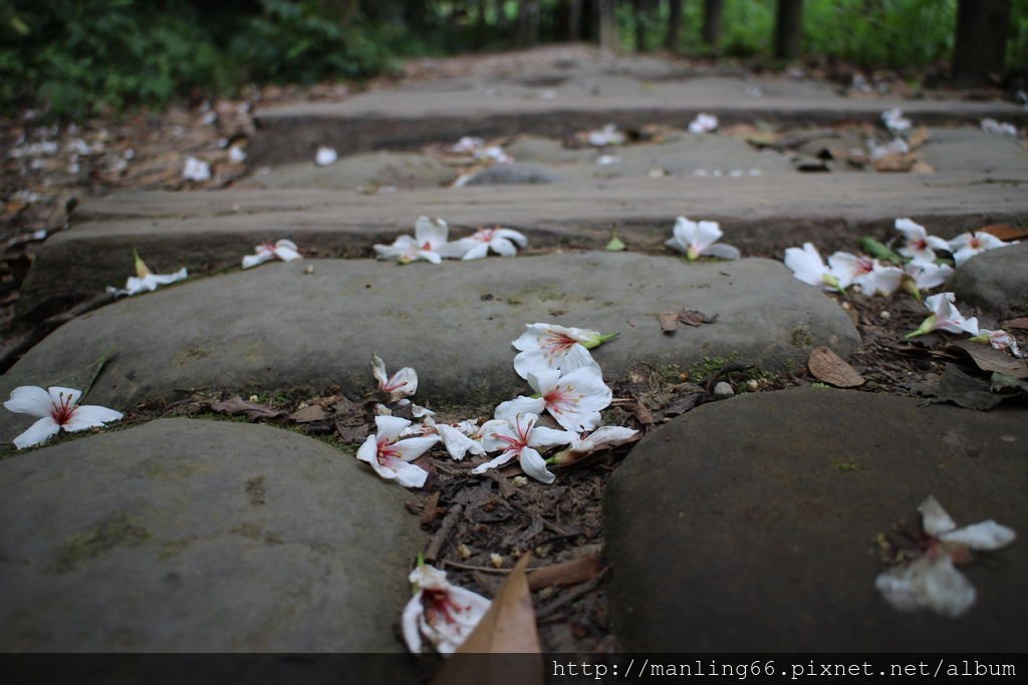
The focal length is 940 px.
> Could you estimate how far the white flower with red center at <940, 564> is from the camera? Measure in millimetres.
393 mm
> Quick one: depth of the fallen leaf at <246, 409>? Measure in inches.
22.8 in
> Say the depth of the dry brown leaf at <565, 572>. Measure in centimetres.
46.2 cm
